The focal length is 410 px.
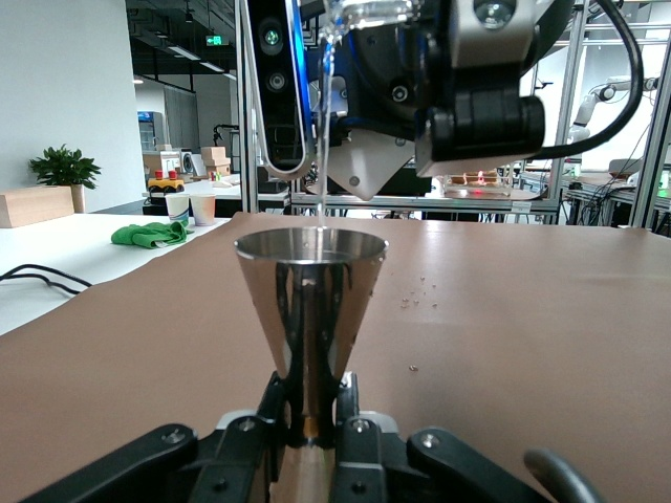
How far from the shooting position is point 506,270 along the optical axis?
0.749 metres

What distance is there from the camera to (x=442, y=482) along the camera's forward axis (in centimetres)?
9.9

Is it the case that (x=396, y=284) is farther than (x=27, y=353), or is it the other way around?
(x=396, y=284)

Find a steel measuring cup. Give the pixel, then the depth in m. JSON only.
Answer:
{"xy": [310, 314], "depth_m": 0.112}

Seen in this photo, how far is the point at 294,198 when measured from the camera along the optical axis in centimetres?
184.4

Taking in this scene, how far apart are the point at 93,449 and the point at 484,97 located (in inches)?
13.61

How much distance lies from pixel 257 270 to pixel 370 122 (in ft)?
0.469

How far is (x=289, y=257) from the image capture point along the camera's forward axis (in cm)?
14.0

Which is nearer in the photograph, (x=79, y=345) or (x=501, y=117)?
(x=501, y=117)

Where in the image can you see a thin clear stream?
[323, 126]

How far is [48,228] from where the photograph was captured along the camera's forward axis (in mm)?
1098

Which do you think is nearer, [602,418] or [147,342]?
[602,418]

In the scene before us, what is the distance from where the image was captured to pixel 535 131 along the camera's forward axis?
167mm

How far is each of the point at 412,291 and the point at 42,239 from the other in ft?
2.971

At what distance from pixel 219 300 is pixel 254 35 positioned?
0.456 metres

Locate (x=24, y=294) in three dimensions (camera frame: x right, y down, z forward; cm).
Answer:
(-48.4, 6.0, 62.0)

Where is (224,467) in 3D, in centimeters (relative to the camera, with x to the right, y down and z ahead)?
(-2.6, 4.8, 9.2)

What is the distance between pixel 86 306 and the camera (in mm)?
562

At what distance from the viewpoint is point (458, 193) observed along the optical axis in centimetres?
196.9
